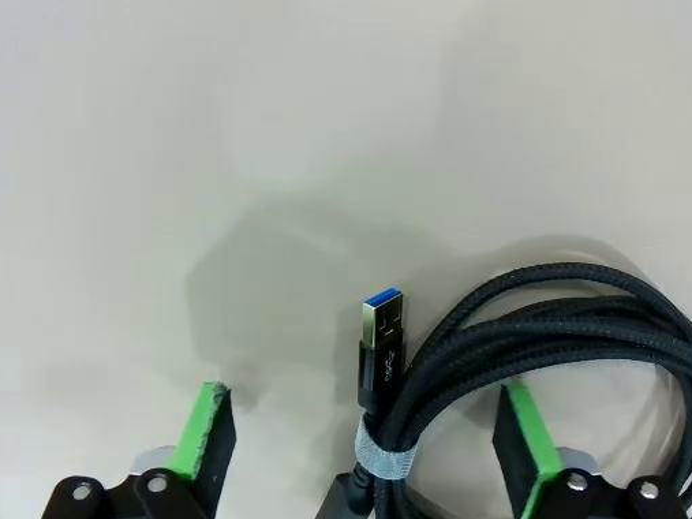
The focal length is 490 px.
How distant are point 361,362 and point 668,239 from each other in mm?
93

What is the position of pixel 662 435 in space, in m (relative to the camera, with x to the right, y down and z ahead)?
(0.112, 0.061, 0.140)

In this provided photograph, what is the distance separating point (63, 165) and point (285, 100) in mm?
71

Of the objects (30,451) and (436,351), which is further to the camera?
(30,451)

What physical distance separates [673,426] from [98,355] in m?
0.201

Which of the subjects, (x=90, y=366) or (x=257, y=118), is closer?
(x=257, y=118)

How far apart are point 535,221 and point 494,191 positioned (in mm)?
14

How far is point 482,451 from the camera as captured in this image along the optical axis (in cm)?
14.9

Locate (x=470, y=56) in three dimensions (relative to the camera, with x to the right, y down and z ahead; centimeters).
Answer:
(2.9, -4.8, 10.8)

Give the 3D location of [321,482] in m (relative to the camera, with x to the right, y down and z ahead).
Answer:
(-0.009, 0.078, 0.161)

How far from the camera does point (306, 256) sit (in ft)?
0.427

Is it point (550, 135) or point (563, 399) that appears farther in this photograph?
point (563, 399)

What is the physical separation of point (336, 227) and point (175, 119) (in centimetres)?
5.1

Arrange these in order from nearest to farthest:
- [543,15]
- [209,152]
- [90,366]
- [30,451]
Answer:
[543,15]
[209,152]
[90,366]
[30,451]

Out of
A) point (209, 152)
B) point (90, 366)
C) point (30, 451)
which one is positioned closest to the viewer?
point (209, 152)

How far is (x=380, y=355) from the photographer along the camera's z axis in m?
0.126

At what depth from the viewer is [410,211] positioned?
0.123 metres

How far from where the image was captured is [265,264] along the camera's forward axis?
13.2 centimetres

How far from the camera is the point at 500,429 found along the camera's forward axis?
0.131m

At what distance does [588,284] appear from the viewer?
0.403 feet

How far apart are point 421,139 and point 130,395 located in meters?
0.127

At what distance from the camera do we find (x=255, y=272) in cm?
13.4

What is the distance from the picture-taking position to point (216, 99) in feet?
0.386
